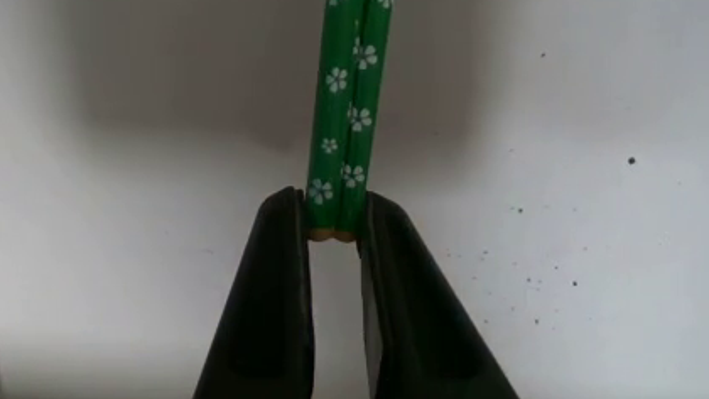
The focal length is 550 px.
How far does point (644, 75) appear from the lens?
0.140 meters

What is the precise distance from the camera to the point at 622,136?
0.481 feet

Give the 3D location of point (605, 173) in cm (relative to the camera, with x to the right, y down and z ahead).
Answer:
(6.4, -0.7, 15.1)

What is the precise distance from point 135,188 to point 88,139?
1.8 centimetres

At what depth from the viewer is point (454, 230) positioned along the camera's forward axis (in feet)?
0.510

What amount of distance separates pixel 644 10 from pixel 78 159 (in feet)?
0.465

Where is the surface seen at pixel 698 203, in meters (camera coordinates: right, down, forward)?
(0.090, 0.001, 0.157)

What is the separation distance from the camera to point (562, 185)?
15.2cm

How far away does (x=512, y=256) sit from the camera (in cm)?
16.0

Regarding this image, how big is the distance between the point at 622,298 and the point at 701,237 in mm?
26

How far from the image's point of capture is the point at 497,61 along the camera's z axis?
136 mm

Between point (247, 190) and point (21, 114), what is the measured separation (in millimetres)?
62

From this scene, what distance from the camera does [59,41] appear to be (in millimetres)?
130

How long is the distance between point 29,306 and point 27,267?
1.4 centimetres

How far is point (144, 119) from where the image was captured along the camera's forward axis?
13.9 centimetres

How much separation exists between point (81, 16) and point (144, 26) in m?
0.015

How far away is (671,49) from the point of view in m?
0.138

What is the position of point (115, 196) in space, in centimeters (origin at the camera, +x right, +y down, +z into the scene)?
(-6.5, -0.1, 14.5)
